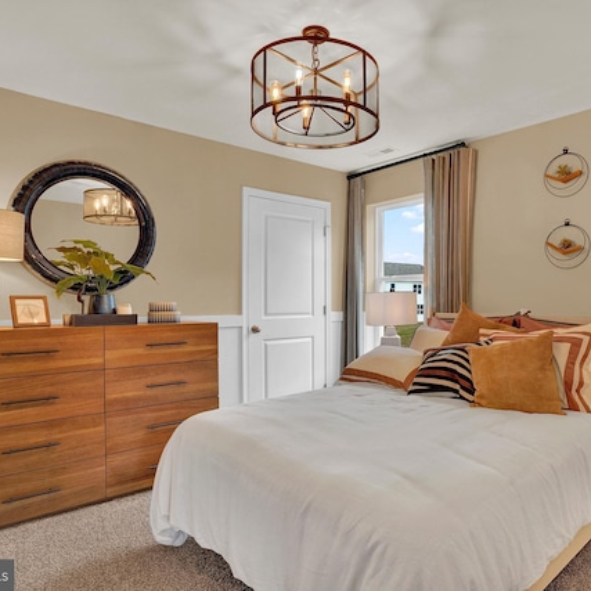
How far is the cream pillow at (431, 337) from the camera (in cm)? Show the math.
Endpoints: (414, 333), (441, 344)
Real size: about 19.8 cm
Apparent size = sqrt((441 - 414)^2 + (344 - 333)^2) = 29 px
Focal length: about 470 px
Distance = focal length * real size / apparent size = 470 * 19.8 / 29 = 320.9 cm
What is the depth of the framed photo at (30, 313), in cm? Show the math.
Endpoints: (10, 312), (49, 312)
Real size: about 22.3 cm
Apparent size = 49 - 10 = 39 px
Distance = focal length * real size / apparent size = 470 * 22.3 / 39 = 268.7 cm
